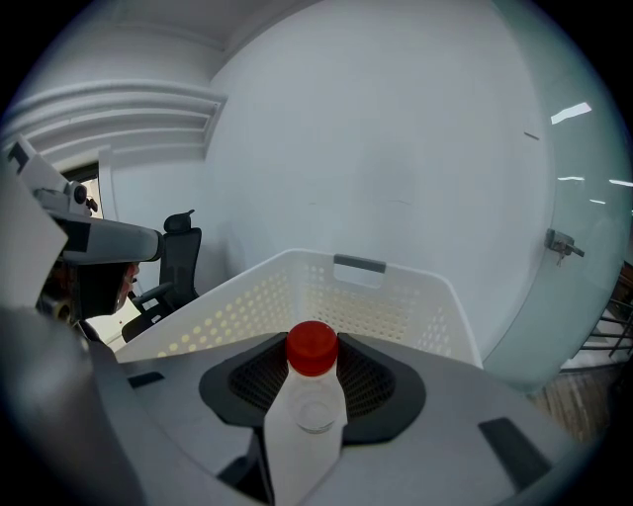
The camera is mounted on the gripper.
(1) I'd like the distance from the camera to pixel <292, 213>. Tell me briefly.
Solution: 88.8 cm or so.
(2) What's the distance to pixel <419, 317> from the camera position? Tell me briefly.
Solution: I'd estimate 18.9 cm.
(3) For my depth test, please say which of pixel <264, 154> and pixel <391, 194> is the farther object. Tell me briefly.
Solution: The more distant is pixel <264, 154>.
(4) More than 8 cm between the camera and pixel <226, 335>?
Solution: Yes
